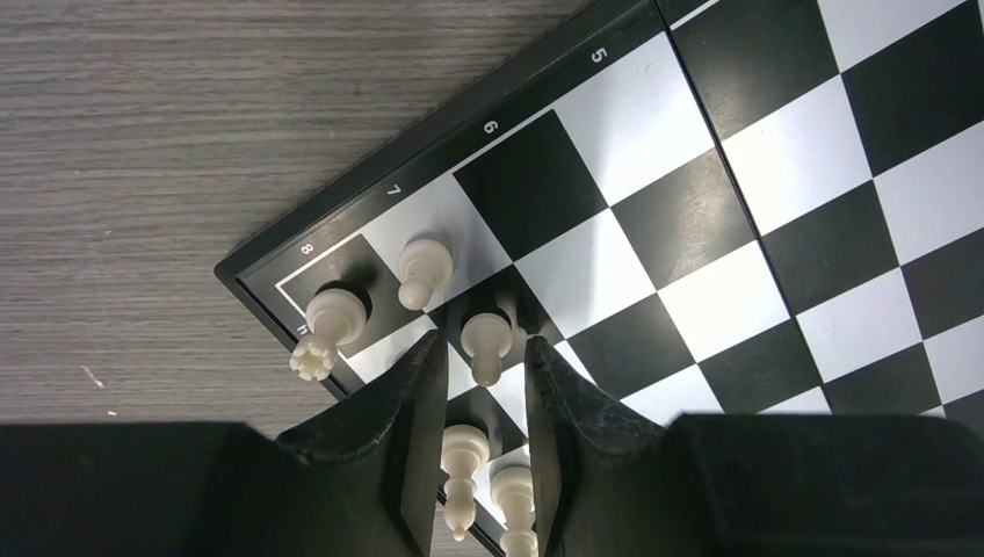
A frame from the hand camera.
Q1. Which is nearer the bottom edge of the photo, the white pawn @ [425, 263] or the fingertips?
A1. the fingertips

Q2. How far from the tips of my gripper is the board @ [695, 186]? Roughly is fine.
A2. 7 centimeters

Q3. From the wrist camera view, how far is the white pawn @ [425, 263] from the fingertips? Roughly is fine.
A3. 3 centimeters

